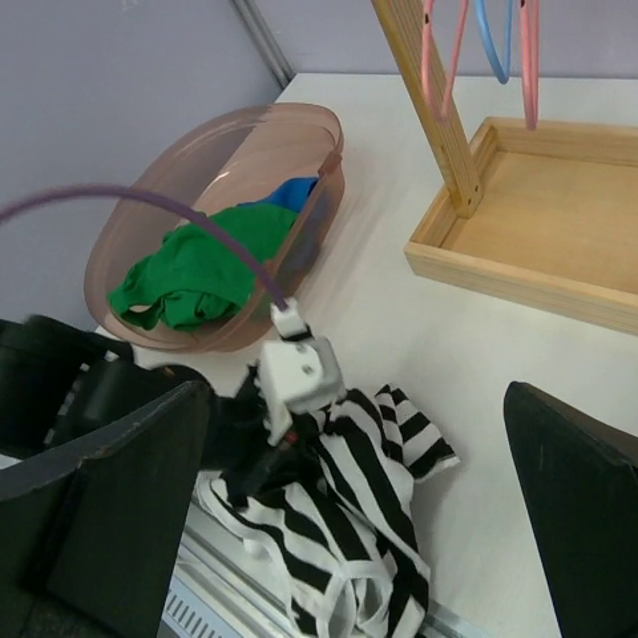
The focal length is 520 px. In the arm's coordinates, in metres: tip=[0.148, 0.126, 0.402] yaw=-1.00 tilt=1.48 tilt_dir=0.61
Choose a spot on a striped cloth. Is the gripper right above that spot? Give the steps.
Striped cloth: pixel (336, 537)
Spot straight below the gripper: (529, 581)
Offset right in the image ~ -0.136 m
Offset up in the image ~ 0.028 m
Image right, in the arm's axes = (cos(yaw), sin(yaw)) = (cos(-1.00), sin(-1.00)) = (0.540, -0.841)
Image up, in the arm's axes = (-sin(yaw), cos(yaw)) = (0.841, 0.540)
Move = offset right * image right + offset up * image up = -0.136 * (0.540, -0.841) + 0.028 * (0.841, 0.540) = (-0.050, 0.129) m
Target = tip + move = (0.148, 0.126) + (-0.050, 0.129) = (0.098, 0.255) m
Distance to move = sqrt((-0.050)**2 + 0.129**2) = 0.138 m
Lined up (within 0.02 m)? 0.138 >= 0.02, so no
